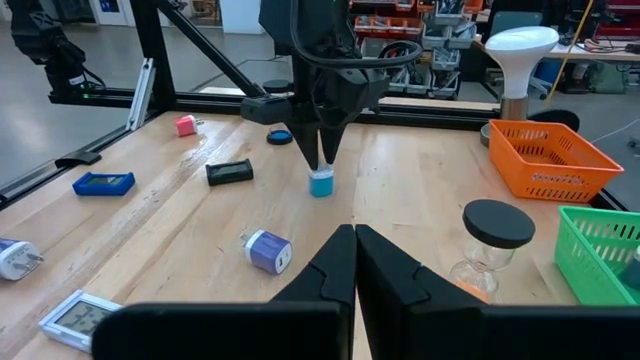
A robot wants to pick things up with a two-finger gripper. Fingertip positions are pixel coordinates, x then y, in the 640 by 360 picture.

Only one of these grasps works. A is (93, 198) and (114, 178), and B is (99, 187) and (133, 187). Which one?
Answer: A

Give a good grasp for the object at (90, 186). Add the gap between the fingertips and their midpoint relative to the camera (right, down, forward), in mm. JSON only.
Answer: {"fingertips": [[72, 204], [103, 172]], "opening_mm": 85, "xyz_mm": [-326, 6, 449]}

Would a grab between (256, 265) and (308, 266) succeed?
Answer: No

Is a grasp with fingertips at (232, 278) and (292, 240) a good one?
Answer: Yes

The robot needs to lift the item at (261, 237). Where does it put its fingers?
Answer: [[239, 262], [299, 253]]

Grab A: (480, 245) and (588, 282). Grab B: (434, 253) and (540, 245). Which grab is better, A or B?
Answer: B

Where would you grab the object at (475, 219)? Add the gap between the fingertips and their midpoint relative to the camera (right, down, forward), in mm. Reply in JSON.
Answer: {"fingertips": [[442, 232], [538, 268]], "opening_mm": 69, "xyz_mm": [128, 51, 246]}

